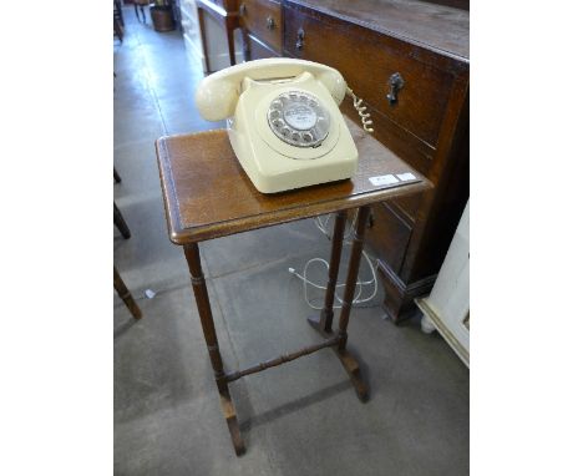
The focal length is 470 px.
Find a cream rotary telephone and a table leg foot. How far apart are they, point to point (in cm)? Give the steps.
Cream rotary telephone: at (284, 121), depth ≈ 66.7 cm
Table leg foot: at (232, 423), depth ≈ 101.5 cm
Difference across the image ≈ 58.0 cm
Depth difference = 101.5 - 66.7 = 34.8 cm
Straight-line distance = √(difference across the image² + depth difference²) = √(58.0² + 34.8²) = 67.6 cm
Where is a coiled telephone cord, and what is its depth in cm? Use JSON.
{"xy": [361, 111], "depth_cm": 88.7}
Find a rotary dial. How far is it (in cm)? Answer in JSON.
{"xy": [298, 119], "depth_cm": 67.1}
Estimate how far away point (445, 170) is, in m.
0.91
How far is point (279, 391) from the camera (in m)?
1.12
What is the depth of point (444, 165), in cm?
89.7
